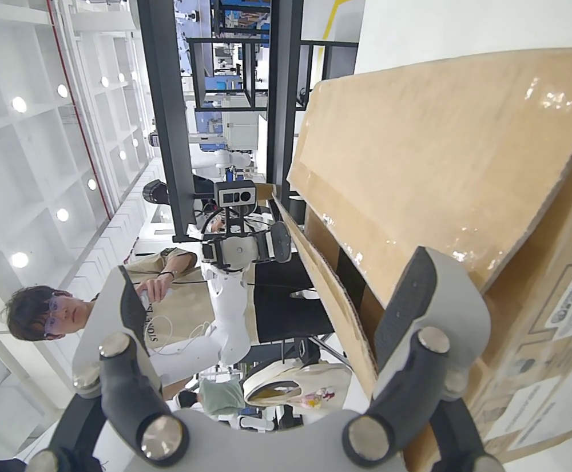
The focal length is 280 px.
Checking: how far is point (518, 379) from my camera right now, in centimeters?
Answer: 12.8
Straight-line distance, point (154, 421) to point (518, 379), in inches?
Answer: 6.3
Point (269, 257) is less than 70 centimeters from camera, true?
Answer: yes
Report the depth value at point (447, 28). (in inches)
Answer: 13.1
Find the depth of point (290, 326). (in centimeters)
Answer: 91.5
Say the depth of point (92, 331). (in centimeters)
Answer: 8.1
